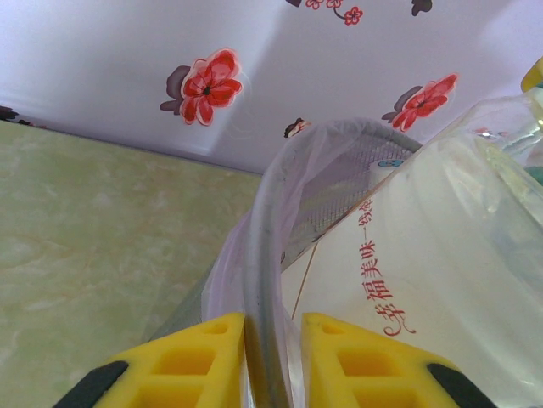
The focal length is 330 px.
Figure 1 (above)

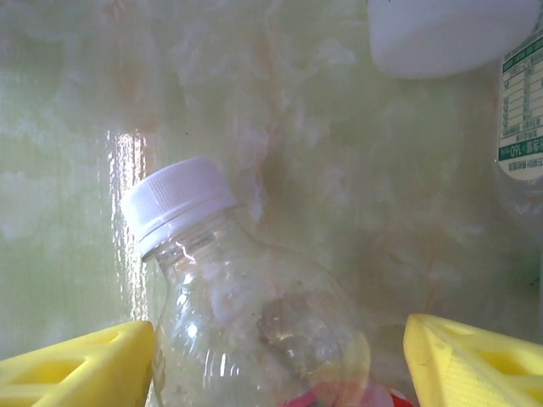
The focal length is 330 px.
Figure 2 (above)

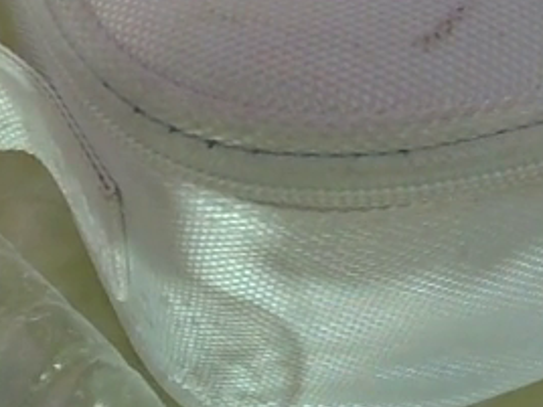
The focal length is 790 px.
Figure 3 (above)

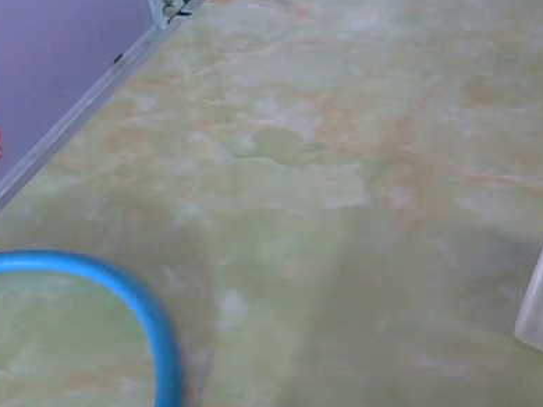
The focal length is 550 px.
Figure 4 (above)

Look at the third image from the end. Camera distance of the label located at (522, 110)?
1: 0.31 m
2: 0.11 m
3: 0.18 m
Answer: 2
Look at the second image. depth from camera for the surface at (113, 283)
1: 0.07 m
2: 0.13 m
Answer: 2
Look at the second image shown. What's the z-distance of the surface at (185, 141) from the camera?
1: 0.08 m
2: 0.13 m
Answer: 2
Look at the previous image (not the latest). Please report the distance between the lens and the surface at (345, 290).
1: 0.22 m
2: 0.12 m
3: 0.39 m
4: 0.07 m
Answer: 2
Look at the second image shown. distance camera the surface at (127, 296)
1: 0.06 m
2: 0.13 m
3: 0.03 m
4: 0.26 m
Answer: 2
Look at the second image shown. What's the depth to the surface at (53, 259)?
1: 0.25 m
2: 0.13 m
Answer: 2
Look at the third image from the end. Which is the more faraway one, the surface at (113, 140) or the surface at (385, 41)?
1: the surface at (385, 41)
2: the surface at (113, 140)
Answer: 2
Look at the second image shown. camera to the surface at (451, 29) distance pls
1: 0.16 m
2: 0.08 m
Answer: 2
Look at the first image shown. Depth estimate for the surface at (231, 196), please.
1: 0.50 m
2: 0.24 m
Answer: 1
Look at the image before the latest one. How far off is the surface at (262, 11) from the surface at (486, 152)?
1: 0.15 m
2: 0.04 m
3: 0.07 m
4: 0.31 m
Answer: 2
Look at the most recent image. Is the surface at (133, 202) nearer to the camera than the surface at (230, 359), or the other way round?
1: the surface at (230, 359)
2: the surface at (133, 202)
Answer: 1
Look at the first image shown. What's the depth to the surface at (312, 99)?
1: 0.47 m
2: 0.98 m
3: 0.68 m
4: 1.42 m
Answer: 1
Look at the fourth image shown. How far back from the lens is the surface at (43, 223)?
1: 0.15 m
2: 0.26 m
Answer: 2
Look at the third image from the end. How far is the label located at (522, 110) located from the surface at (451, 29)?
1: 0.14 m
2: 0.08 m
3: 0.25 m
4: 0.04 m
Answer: 4
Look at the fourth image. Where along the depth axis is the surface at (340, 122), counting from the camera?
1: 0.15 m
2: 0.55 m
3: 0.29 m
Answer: 3
